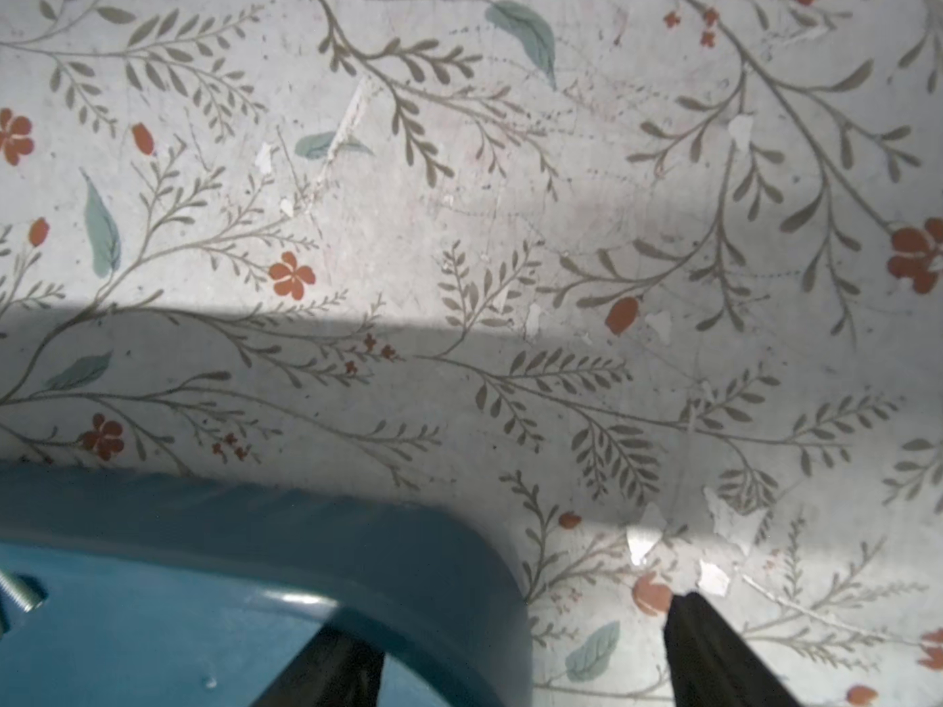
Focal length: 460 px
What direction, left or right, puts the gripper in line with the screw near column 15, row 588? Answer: left
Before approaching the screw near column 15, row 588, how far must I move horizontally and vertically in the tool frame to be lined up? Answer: 18.0 centimeters to the left; 5.0 centimeters down
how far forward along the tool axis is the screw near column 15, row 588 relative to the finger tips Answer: 4.3 centimeters
